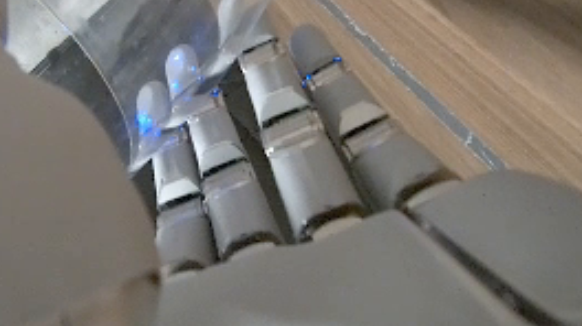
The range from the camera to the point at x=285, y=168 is 12.1 cm.
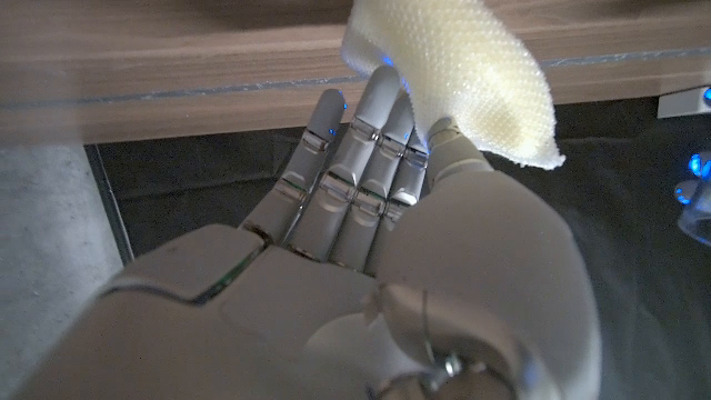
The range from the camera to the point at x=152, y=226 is 54.5 cm.
